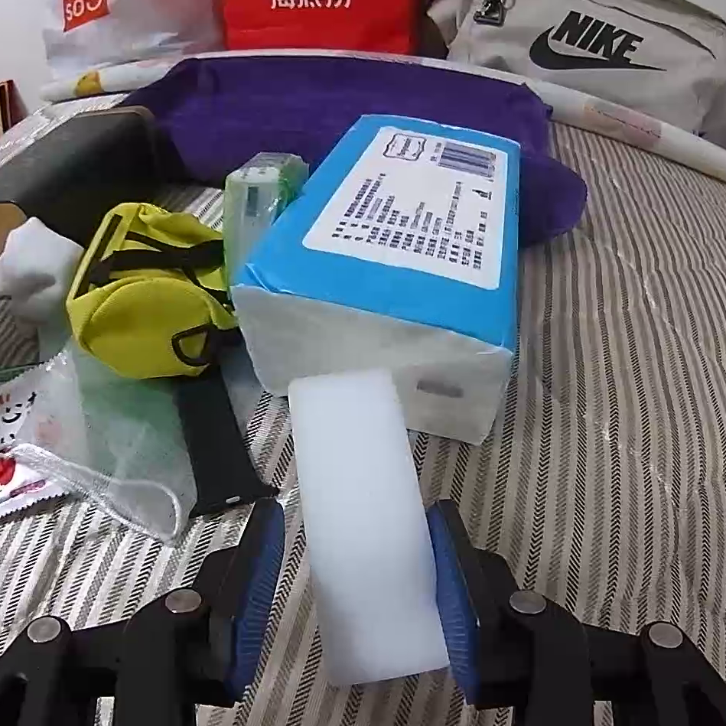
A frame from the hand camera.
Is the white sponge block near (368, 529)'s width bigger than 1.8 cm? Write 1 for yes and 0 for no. 1
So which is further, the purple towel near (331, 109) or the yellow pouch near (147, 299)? purple towel
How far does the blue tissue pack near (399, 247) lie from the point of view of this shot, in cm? 14.6
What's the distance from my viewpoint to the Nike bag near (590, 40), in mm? 327
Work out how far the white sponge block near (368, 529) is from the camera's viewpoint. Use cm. 11.1
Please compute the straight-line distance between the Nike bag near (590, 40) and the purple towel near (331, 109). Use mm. 275
